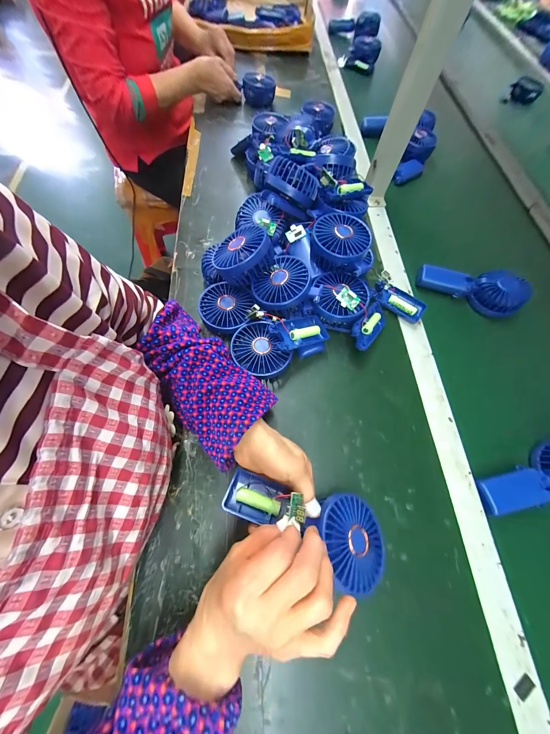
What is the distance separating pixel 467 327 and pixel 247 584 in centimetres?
58.1

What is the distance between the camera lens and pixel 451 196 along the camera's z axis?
624 millimetres

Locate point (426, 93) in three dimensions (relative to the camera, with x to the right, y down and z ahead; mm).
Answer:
(246, -442, 398)

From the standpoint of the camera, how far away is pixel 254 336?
35.7 centimetres

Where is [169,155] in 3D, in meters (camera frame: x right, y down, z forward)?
(-0.297, -0.595, 0.691)

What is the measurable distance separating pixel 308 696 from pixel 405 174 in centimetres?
89.4

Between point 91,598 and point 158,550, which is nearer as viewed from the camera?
point 91,598

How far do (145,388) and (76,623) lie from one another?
169 mm

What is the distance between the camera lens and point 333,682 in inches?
10.10

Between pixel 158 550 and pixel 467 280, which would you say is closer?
pixel 158 550

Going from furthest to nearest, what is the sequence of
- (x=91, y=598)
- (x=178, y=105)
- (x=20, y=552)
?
(x=178, y=105)
(x=91, y=598)
(x=20, y=552)

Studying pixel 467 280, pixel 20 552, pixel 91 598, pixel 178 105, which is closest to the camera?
pixel 20 552

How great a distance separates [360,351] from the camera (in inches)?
15.83

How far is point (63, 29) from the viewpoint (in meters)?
0.440

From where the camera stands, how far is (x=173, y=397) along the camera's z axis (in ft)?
0.983

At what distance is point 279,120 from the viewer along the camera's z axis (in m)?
0.552

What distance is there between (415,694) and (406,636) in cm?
4.2

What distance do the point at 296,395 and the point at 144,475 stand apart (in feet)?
0.716

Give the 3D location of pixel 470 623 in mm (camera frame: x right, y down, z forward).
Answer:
(220, 288, 276)

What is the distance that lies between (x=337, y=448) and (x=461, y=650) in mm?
236

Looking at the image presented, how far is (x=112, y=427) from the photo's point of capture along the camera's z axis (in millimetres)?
193

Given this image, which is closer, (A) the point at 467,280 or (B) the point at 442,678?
(B) the point at 442,678

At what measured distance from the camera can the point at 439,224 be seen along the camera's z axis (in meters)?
0.699
